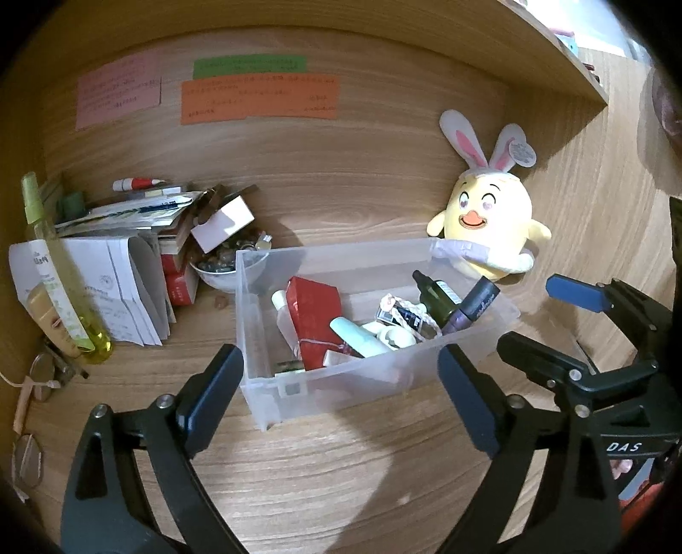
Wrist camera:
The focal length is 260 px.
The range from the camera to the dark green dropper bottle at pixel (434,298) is 29.9 centimetres.
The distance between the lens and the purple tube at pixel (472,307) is 24.2 centimetres.
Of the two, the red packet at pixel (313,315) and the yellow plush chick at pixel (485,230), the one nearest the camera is the red packet.
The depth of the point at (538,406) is 20.1 centimetres.
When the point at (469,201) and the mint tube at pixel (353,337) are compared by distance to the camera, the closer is the mint tube at pixel (353,337).
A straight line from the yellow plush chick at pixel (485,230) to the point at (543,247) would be 13.7 centimetres long.
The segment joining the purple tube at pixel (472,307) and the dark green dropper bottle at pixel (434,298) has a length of 6.1 centimetres.
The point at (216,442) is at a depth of 16.7 centimetres.
